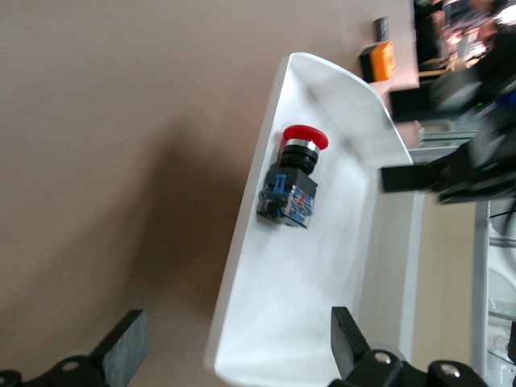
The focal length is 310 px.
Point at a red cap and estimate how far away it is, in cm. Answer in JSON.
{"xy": [303, 132], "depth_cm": 27.3}
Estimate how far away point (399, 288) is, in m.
0.349
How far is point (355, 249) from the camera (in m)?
0.373
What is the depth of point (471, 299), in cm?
31.5
